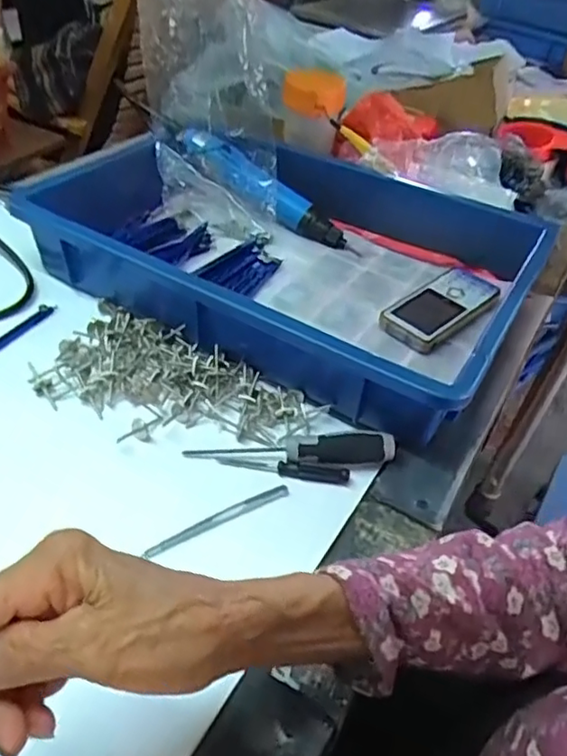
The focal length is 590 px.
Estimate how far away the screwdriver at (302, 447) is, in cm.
41.6
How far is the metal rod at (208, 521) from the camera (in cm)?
38.5
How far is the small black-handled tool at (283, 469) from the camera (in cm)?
41.4
